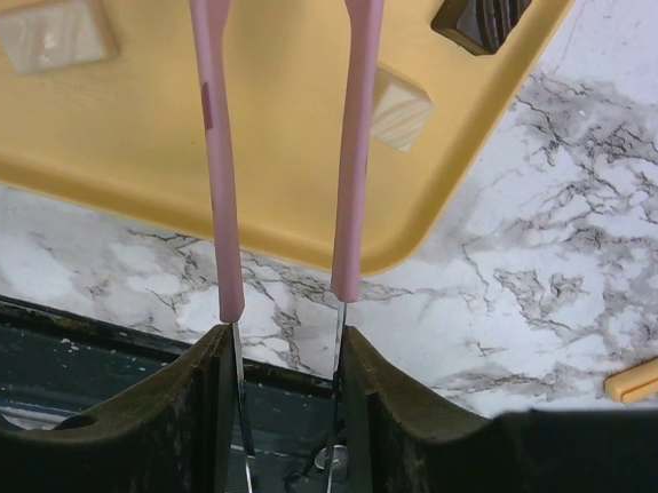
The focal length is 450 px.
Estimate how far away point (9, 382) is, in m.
0.261
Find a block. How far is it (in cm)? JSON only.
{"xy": [53, 34], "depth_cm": 15.1}
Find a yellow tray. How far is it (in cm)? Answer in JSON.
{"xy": [103, 136], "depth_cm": 18.7}
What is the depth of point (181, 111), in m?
0.186
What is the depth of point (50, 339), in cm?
24.9
